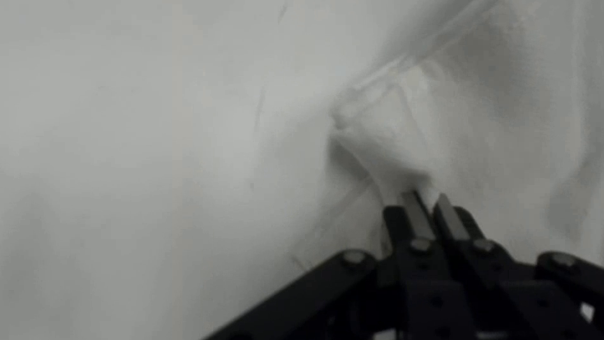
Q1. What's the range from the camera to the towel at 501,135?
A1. 7 inches.

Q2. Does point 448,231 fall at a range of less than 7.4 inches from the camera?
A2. Yes.

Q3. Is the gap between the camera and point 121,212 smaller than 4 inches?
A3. No.

